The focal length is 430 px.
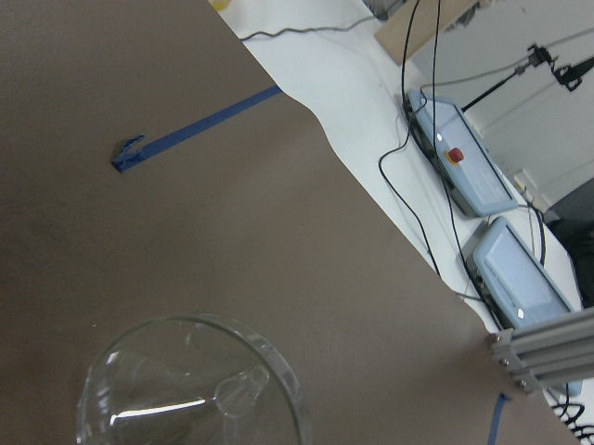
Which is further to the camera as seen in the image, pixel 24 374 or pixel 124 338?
pixel 124 338

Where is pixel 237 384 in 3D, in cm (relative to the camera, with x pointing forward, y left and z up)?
(27.2, 3.8, -10.0)

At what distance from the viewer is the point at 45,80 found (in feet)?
0.953

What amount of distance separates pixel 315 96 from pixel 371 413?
0.511 m

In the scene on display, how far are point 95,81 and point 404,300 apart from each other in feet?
1.068

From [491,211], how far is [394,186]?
9.68 inches

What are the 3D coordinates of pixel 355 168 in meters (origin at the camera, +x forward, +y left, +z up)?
(0.674, -0.091, 0.089)

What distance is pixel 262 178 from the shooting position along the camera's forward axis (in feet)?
1.232

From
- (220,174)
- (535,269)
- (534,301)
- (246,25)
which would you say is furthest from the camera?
(535,269)

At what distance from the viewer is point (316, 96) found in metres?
0.702

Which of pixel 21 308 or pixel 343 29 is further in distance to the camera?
pixel 343 29

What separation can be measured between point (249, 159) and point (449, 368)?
10.73 inches

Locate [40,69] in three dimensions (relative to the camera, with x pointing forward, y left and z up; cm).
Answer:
(29.2, 17.5, 10.6)

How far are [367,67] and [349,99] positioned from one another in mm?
156

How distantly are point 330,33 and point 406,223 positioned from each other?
0.421 m

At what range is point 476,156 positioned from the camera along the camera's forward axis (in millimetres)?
923

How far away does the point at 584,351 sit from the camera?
41.1cm

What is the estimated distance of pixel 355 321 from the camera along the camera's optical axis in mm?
366

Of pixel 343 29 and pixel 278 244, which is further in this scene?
pixel 343 29

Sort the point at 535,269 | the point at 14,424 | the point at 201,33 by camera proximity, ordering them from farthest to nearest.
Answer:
1. the point at 535,269
2. the point at 201,33
3. the point at 14,424

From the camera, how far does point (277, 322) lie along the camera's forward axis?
31.6 cm

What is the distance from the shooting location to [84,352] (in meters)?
0.231

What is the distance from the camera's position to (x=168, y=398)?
24.4 cm
